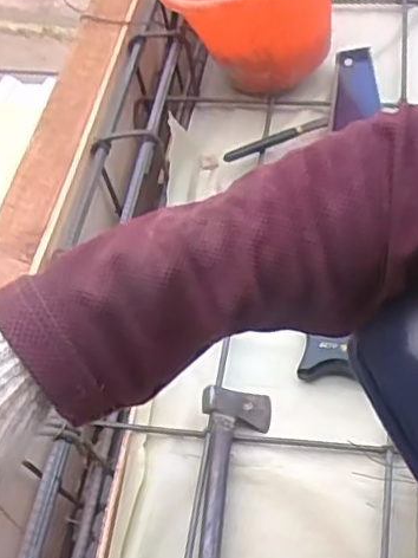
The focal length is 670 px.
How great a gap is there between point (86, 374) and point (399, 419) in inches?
6.66

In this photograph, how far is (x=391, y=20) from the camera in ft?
3.676

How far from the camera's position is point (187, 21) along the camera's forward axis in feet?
3.056

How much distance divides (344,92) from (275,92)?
0.115 m

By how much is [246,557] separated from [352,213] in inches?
17.36

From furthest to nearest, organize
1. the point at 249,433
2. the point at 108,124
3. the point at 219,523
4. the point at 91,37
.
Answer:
the point at 91,37, the point at 108,124, the point at 249,433, the point at 219,523

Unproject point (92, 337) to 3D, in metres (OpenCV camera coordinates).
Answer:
(-0.046, 0.024, 0.272)

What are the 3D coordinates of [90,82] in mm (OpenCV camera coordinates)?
(-146, -242, 903)

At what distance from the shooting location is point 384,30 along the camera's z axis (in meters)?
1.136

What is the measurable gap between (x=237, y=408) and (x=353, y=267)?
415 millimetres

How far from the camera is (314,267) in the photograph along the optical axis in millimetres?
292

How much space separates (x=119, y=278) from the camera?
0.925ft

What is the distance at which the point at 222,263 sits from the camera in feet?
0.947

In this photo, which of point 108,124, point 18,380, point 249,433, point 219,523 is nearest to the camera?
point 18,380

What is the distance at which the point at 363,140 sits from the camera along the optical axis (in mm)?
294

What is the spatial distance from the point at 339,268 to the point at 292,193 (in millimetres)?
38

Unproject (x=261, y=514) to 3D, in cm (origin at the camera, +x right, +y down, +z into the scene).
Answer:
(5.1, 23.2, 63.9)

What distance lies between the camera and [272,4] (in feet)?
2.834

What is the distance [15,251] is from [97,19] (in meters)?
0.393

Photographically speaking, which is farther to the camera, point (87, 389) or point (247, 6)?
point (247, 6)

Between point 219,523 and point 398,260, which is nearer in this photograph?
point 398,260

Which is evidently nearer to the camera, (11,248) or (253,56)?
(11,248)

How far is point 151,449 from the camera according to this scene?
67.3 centimetres
